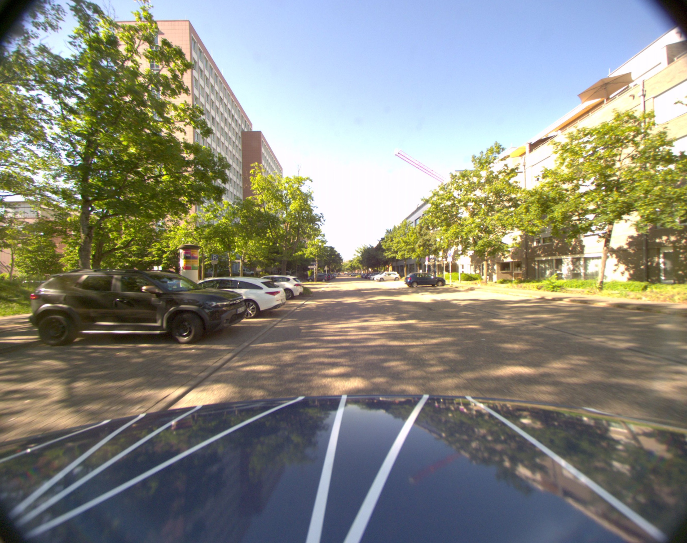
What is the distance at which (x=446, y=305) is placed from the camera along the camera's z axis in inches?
466

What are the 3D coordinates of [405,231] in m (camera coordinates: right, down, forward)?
(11.51, -8.18, 46.03)

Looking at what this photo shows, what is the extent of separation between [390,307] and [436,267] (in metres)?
34.8

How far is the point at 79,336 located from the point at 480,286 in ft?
75.2

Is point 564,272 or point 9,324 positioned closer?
point 9,324

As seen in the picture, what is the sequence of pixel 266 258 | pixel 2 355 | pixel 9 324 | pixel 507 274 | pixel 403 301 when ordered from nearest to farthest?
pixel 2 355 → pixel 9 324 → pixel 403 301 → pixel 507 274 → pixel 266 258

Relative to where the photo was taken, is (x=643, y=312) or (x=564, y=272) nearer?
(x=643, y=312)

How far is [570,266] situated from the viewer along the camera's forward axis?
1911 centimetres

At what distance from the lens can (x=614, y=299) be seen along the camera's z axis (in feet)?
34.7

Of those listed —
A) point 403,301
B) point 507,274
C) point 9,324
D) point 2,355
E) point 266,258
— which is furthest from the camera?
point 266,258

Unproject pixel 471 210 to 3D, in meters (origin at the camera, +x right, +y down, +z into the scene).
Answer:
(11.46, -5.76, 21.80)

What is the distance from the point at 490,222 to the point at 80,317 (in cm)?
2099

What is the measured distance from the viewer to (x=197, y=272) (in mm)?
20497

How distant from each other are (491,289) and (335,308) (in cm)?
1228

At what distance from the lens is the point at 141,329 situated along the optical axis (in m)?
5.15

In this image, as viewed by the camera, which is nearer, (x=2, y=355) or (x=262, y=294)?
(x=2, y=355)

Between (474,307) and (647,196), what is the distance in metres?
7.70

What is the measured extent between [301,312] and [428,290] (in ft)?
43.1

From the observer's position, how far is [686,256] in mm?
12483

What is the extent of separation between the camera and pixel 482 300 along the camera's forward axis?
13.1 metres

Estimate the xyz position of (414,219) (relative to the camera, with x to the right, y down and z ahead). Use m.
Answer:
(17.27, -13.51, 59.48)

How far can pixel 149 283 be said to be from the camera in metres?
5.49

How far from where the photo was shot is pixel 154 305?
5.19 meters
